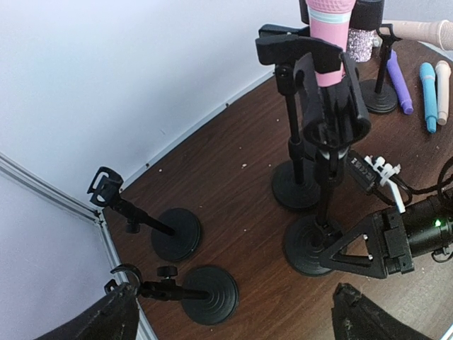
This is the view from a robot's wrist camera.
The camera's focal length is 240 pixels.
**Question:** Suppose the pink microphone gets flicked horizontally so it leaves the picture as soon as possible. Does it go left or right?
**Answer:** right

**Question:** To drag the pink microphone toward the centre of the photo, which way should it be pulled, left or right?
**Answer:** left

